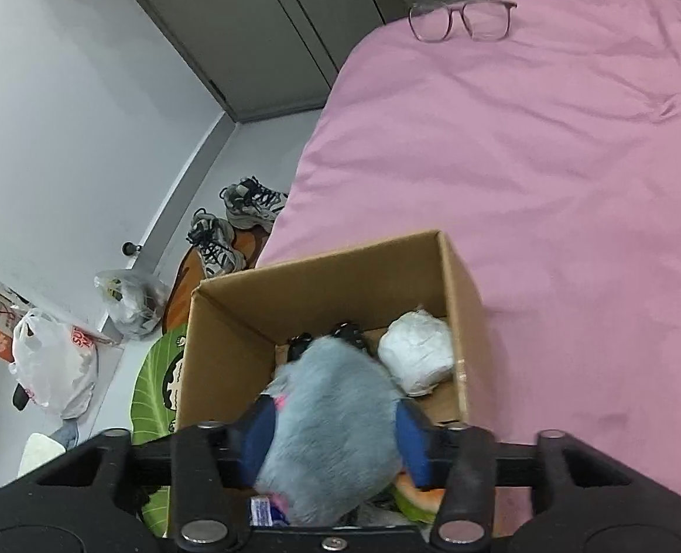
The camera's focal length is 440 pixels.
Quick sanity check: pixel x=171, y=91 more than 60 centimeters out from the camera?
yes
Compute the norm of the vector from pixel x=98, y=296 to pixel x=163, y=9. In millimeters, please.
955 millimeters
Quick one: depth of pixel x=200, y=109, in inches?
56.6 inches
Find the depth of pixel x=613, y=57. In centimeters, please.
32.6 centimeters
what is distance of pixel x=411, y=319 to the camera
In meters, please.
0.254 meters
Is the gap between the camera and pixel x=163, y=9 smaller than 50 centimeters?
no
